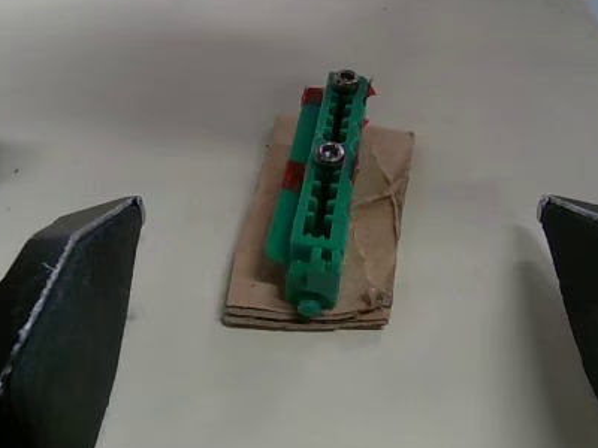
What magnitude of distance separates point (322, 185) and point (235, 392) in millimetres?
36

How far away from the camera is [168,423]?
0.087 meters

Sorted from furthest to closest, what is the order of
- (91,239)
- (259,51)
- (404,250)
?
1. (259,51)
2. (404,250)
3. (91,239)

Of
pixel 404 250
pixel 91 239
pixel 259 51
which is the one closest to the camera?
pixel 91 239

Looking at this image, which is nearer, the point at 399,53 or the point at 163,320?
the point at 163,320

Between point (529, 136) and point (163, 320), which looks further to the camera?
point (529, 136)

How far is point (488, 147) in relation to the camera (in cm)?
12.4

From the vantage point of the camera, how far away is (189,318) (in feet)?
0.324

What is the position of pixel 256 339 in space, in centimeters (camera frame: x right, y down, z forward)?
(-0.7, 1.8, 9.6)

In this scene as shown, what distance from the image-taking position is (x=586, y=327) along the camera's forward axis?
0.289 ft

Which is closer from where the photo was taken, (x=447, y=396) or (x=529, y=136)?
(x=447, y=396)

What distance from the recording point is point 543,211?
0.331ft

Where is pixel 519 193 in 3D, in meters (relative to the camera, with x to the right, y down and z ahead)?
(0.043, -0.006, 0.116)

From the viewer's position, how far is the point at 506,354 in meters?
0.095

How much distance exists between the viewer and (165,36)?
0.149 meters

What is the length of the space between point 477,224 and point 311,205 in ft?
0.115

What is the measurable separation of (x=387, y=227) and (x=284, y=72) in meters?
0.053

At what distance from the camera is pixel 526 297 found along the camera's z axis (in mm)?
101

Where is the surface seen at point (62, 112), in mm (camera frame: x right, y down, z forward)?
(-53, -25, 130)

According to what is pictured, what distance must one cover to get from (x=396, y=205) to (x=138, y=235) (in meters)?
0.047

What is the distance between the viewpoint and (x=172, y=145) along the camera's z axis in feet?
0.407

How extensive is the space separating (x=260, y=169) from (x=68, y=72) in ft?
0.188
